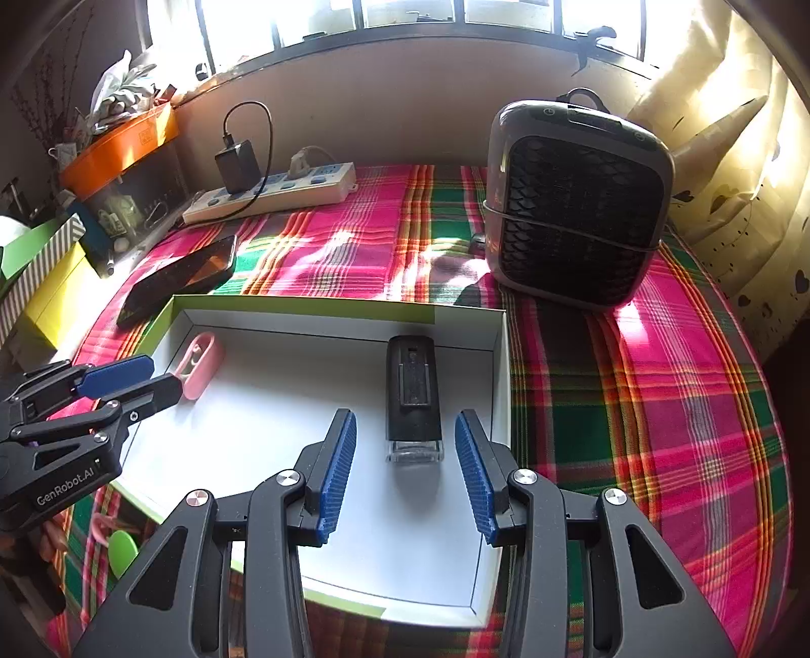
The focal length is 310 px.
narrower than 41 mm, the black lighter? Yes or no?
Yes
